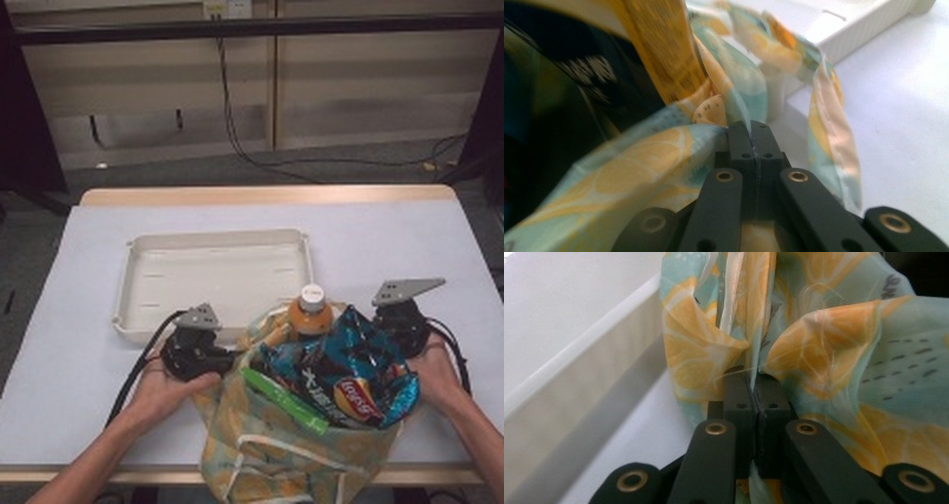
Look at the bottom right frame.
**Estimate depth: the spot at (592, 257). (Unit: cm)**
13.9 centimetres

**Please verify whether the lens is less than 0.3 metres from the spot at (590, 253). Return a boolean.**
true

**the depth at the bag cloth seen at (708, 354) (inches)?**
3.3 inches

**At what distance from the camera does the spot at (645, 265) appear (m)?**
0.147 metres

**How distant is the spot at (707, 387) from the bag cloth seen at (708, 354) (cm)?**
1.2 centimetres

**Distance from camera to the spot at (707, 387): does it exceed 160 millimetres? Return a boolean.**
false

